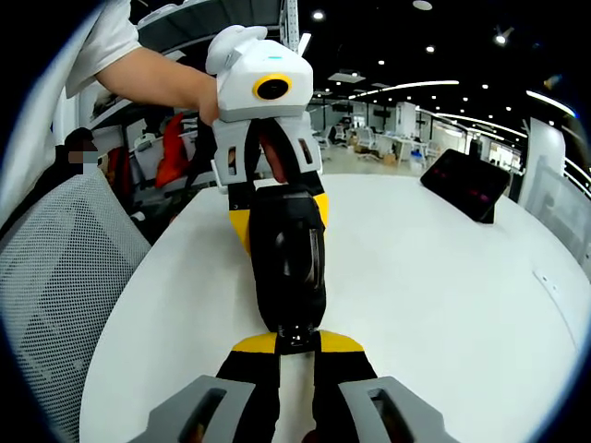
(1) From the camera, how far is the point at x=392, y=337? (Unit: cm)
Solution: 12 cm
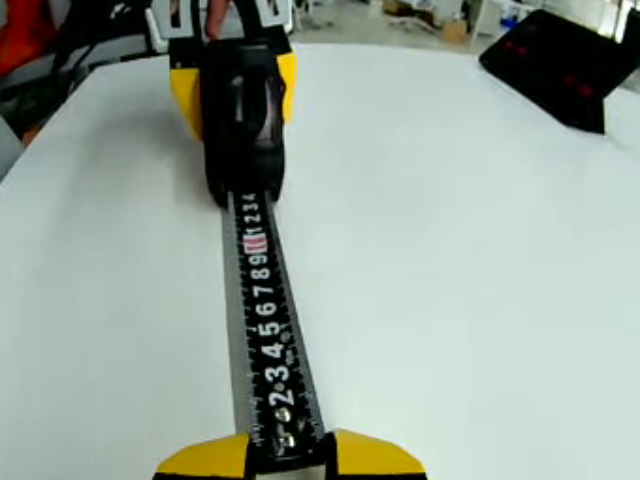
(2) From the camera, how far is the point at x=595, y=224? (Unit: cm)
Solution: 25 cm
